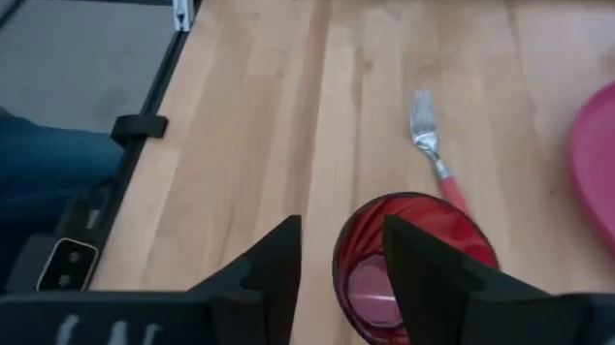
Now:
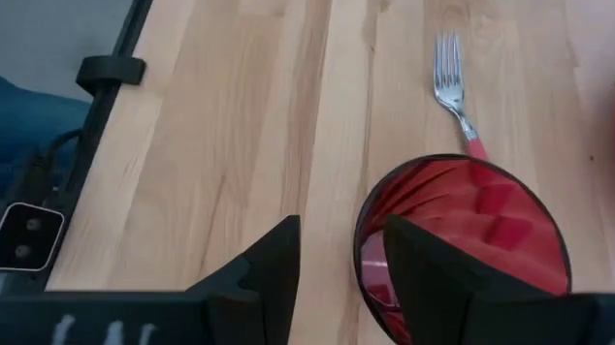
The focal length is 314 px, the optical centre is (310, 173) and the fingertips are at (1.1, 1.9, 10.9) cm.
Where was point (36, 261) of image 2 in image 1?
[74, 288]
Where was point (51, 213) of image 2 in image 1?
[88, 247]
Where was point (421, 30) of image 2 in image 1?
[400, 86]
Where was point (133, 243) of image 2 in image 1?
[154, 274]
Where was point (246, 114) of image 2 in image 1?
[252, 160]
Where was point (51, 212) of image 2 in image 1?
[88, 247]
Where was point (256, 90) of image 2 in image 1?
[261, 139]
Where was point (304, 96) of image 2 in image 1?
[301, 143]
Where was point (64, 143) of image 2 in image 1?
[99, 189]
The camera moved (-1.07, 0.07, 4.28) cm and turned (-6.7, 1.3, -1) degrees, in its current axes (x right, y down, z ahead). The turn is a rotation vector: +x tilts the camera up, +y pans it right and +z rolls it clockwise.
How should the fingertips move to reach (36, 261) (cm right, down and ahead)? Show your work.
In image 1: (74, 288)
Lens distortion: small
Without the rotation = (74, 288) rotated by (6.7, -1.3, 1) degrees = (69, 245)
Disparity in x = 69 - 36 = 33 px
Pixels from centre = 69 - 310 = -241 px
Depth = (focal length × move right - pixels from centre × move ahead) / disparity = (314 × (-1.07) - (-241) × 4.28) / 33 = (-335.98 - (-1031.48)) / 33 = 695.5 / 33 = 21.1 cm
Right of the camera ≈ -18.7 cm
Down from the camera ≈ 6.0 cm
From the fingertips = (right, down, depth) - fingertips = (-18.7, 6.0, 21.1) - (1.1, 1.9, 10.9) = (-19.8, 4.1, 10.2) cm
Between the fingers? no
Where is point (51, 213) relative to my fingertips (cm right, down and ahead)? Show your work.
In image 1: (88, 247)
Lens distortion: small
Without the rotation = (88, 247) rotated by (6.7, -1.3, 1) degrees = (81, 206)
Disparity in x = 81 - 51 = 30 px
Pixels from centre = 81 - 310 = -229 px
Depth = (focal length × move right - pixels from centre × move ahead) / disparity = (314 × (-1.07) - (-229) × 4.28) / 30 = (-335.98 - (-980.12)) / 30 = 644.14 / 30 = 21.5 cm
Right of the camera ≈ -18.0 cm
Down from the camera ≈ 2.8 cm
From the fingertips = (right, down, depth) - fingertips = (-18.0, 2.8, 21.5) - (1.1, 1.9, 10.9) = (-19.1, 0.9, 10.6) cm
Between the fingers? no
